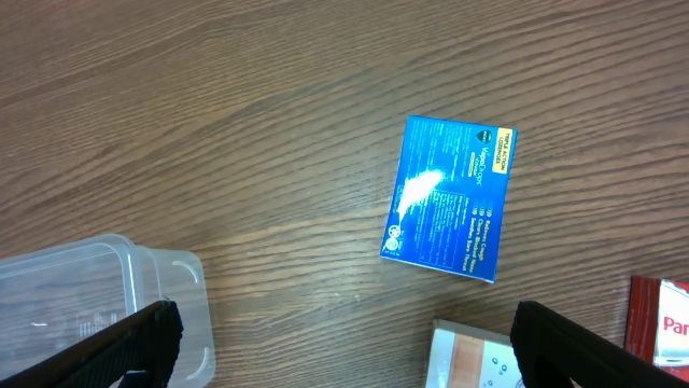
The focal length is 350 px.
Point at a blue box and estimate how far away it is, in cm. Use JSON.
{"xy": [452, 199], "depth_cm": 25.9}
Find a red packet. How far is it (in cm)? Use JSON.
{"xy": [662, 317], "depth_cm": 22.0}
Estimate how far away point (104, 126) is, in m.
0.356
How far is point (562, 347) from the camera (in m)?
0.072
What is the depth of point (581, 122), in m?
0.279
